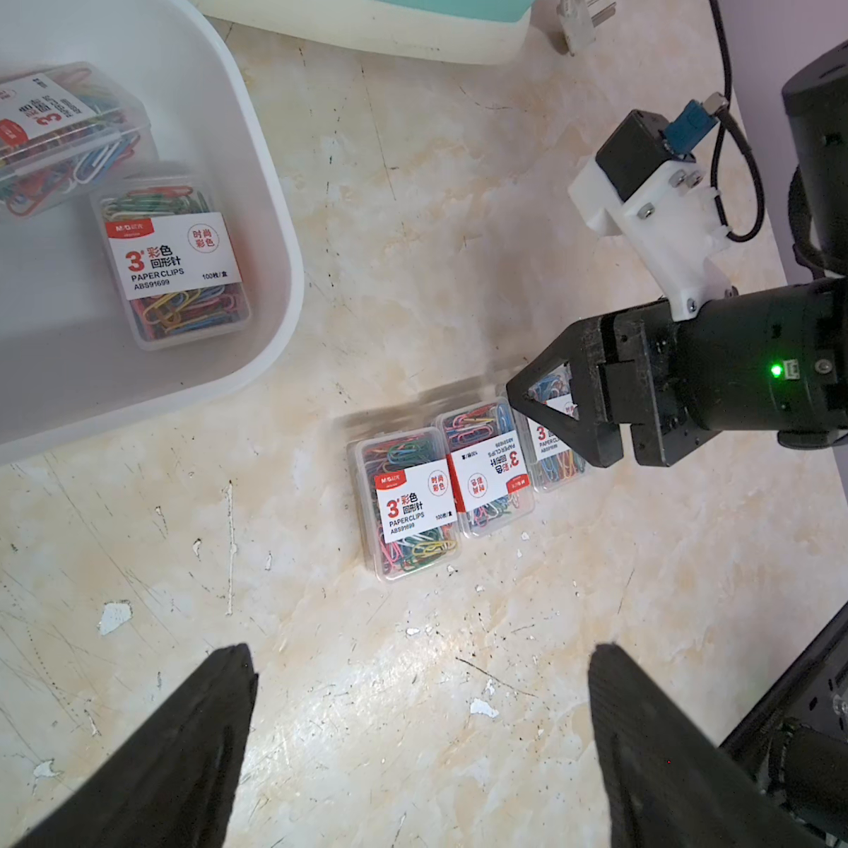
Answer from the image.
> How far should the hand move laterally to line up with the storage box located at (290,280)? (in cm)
left 4.8 cm
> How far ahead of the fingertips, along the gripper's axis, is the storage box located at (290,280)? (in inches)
5.1 in
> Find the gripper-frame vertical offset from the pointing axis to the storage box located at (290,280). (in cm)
up 4.5 cm
